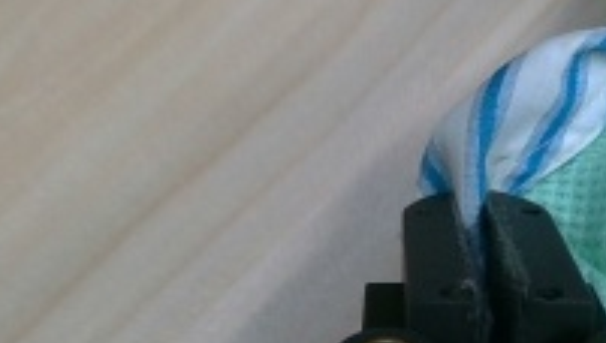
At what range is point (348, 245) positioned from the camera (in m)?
0.14

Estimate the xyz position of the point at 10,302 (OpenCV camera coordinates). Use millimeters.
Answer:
(-62, 28, 151)

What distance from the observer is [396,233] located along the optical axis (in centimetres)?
14.0

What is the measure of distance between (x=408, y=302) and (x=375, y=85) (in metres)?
0.09

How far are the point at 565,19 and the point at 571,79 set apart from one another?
0.07 meters

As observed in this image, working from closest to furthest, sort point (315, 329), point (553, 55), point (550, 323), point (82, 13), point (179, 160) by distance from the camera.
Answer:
point (550, 323)
point (553, 55)
point (315, 329)
point (179, 160)
point (82, 13)

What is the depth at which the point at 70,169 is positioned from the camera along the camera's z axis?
16.1cm

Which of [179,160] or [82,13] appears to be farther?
[82,13]

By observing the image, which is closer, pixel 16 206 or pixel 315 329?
pixel 315 329

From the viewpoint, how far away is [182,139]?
0.521ft

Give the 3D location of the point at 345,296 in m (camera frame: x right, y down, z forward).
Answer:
(0.009, 0.026, 0.137)

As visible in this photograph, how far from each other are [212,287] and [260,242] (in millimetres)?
14

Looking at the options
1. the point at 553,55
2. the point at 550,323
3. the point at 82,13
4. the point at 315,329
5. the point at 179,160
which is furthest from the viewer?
the point at 82,13

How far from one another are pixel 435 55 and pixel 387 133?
24mm

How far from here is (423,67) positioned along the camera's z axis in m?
0.15

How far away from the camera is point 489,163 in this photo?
0.313 feet

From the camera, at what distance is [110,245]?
0.15 m

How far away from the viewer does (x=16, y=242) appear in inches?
6.15

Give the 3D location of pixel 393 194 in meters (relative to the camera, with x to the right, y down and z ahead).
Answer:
(0.020, 0.005, 0.144)

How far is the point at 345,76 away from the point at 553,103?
0.07m

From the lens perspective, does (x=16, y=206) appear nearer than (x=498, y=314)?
No

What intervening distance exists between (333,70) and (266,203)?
0.04 meters

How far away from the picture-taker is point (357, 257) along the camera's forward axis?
0.459 feet
